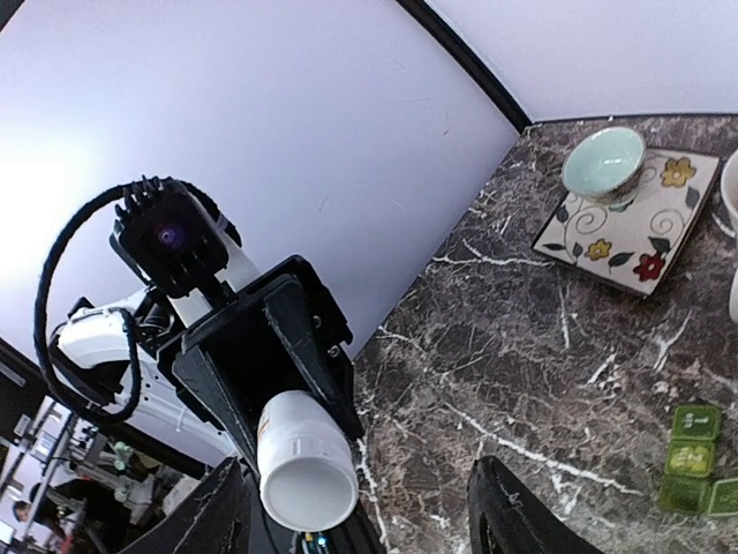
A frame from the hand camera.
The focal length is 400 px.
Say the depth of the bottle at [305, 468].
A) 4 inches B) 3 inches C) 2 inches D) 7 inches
A)
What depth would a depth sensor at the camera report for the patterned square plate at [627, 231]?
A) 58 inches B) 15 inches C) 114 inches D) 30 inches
B)
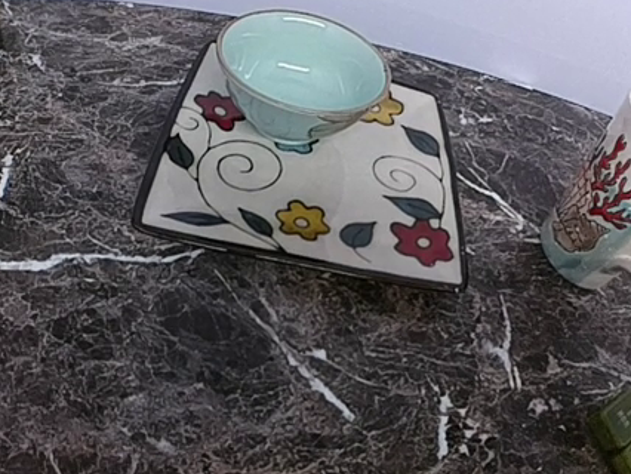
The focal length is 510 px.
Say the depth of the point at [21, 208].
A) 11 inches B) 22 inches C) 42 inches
A)
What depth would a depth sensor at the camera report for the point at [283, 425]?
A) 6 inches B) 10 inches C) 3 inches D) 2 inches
B)
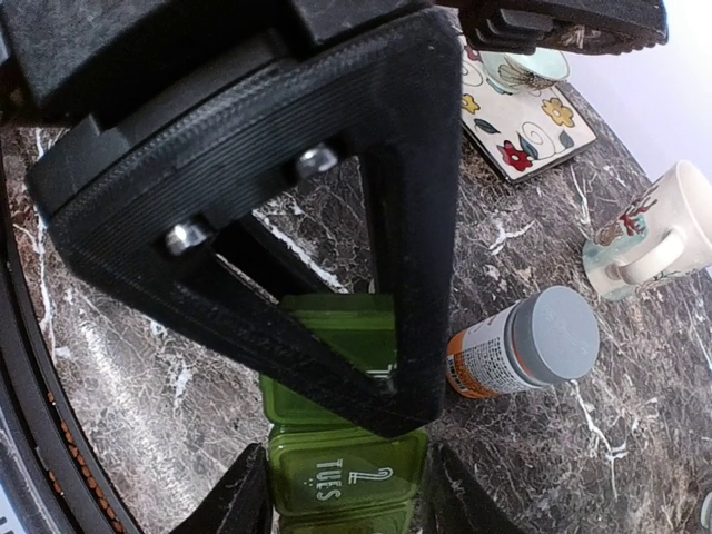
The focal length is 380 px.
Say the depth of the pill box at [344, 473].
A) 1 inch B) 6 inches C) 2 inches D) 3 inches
D)
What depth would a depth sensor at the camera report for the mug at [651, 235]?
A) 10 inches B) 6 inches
A)
